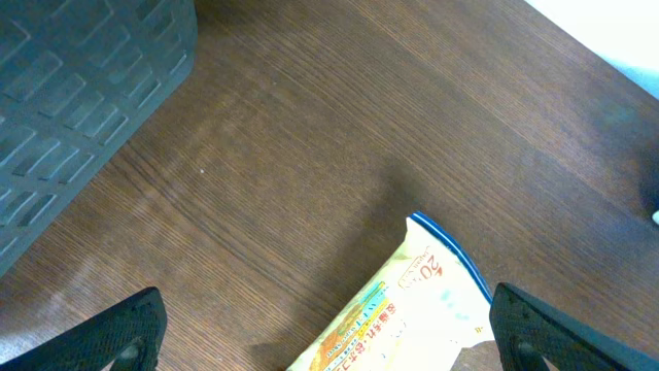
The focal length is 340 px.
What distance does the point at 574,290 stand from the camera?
32.6 cm

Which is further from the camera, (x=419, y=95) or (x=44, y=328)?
(x=419, y=95)

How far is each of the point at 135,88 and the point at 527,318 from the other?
0.26 metres

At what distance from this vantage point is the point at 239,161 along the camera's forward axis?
0.30 meters

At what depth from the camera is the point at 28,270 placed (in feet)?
0.86

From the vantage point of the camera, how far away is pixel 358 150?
12.64 inches

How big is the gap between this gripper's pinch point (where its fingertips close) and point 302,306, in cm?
20.7

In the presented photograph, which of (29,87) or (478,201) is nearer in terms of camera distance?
(29,87)

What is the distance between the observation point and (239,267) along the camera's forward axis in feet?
0.94

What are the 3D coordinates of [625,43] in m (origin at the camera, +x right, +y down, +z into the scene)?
(0.322, -0.155, 0.362)

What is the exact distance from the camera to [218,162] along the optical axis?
0.30 meters

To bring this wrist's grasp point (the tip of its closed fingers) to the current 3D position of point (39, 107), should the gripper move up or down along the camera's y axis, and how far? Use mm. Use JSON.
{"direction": "up", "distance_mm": 73}

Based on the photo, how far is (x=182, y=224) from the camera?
0.29 m

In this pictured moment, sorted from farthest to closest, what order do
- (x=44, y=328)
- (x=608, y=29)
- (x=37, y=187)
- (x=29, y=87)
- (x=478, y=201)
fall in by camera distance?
(x=608, y=29), (x=478, y=201), (x=44, y=328), (x=37, y=187), (x=29, y=87)

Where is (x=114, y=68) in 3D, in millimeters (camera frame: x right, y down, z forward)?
(-129, -70, 198)

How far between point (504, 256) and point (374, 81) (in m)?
0.21

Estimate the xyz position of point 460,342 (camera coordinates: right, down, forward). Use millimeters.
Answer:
(103, 124, 262)

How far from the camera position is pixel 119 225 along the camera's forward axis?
0.28 m

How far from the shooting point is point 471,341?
260 mm

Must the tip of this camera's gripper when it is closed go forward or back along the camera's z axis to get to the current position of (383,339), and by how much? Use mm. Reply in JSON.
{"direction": "forward", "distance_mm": 159}

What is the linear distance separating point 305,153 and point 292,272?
109 mm

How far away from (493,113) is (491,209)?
0.10 m

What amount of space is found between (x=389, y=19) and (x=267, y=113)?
16.8cm

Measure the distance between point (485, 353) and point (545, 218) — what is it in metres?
0.15

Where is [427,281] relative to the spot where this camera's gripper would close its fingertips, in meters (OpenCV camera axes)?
(0.075, 0.040, 0.160)

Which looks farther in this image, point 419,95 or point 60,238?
point 419,95

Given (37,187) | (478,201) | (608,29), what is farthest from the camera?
(608,29)
